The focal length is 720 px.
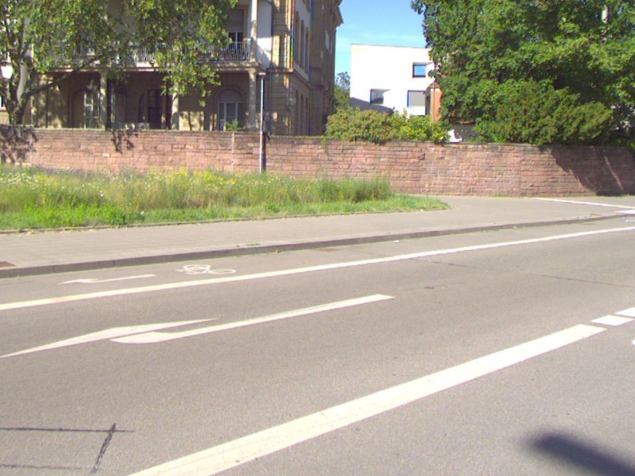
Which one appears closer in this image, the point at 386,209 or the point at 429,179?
the point at 386,209

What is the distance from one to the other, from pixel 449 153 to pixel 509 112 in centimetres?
463

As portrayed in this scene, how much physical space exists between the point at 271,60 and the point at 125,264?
3311 cm

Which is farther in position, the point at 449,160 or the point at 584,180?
the point at 584,180

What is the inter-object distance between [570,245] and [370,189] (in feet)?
27.2

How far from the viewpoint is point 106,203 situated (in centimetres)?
1416

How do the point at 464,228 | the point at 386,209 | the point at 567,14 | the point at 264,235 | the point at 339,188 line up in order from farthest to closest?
1. the point at 567,14
2. the point at 339,188
3. the point at 386,209
4. the point at 464,228
5. the point at 264,235

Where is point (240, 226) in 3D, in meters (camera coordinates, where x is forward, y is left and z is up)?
(14.91, 1.61, 0.23)

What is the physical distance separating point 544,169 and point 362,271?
84.3 feet

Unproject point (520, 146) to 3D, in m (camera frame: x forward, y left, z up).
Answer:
(33.62, -8.78, 3.94)

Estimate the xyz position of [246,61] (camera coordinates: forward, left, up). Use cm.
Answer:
(3888, 392, 927)

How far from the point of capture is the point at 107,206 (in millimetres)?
13921

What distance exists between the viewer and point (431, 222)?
1798 cm

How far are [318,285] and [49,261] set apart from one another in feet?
12.1

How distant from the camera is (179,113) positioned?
3975cm

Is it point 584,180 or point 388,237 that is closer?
point 388,237

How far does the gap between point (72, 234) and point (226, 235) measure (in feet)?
9.40

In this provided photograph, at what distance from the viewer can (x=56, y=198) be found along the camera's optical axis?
14.6 metres

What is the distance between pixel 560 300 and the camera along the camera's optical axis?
8914mm

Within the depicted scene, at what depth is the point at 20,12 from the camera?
25980 millimetres

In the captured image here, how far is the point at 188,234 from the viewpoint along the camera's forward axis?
43.2 feet

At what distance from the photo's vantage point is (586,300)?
8943mm

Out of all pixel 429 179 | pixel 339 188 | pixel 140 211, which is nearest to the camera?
pixel 140 211
